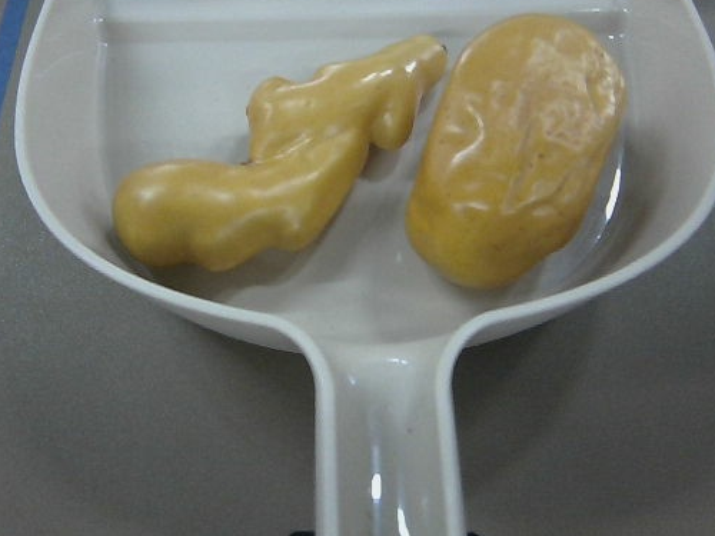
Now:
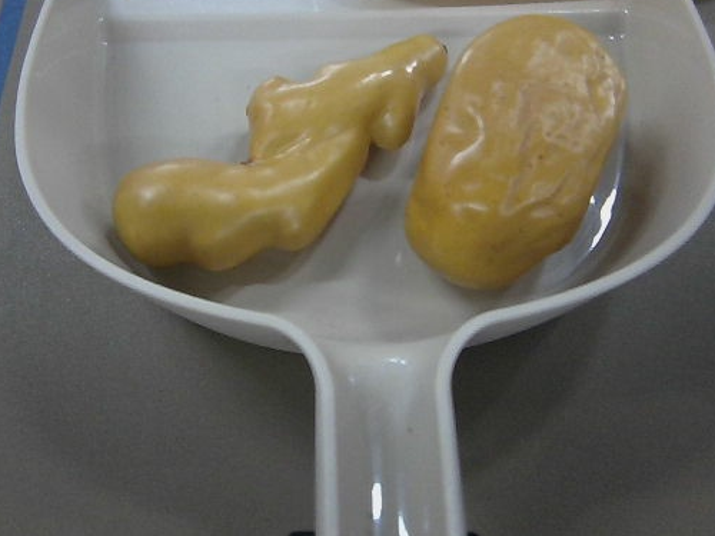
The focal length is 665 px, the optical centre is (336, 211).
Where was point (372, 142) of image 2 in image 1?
moved
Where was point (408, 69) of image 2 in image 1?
moved
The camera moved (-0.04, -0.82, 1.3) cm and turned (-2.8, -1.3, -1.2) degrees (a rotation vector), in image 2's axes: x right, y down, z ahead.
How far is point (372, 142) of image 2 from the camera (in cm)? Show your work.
Match in image 1: it moved, so can't triangulate
Depth ≈ 22.9 cm
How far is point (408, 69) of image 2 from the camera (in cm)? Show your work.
Match in image 1: it moved, so can't triangulate
Depth ≈ 22.6 cm
